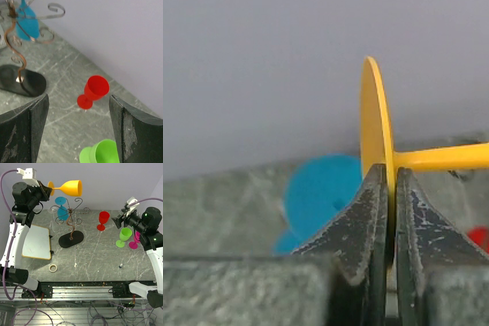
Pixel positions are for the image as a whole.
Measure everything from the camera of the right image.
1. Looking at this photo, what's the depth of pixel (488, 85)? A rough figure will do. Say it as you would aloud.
Seven hundred twenty-three millimetres.
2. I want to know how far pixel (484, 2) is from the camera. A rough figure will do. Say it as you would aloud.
Five hundred fifty-nine millimetres.
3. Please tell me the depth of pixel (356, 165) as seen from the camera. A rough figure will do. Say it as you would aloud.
Three hundred twenty-one millimetres.
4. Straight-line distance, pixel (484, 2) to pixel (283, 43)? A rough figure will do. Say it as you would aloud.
Two hundred seventy millimetres.
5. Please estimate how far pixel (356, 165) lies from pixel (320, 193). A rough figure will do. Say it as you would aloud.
Thirty-four millimetres.
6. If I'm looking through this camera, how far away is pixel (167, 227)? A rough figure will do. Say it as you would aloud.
Six hundred forty-three millimetres.
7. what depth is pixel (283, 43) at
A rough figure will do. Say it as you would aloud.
Five hundred thirty-six millimetres.
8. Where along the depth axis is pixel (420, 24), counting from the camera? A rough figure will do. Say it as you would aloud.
Five hundred sixty-six millimetres.
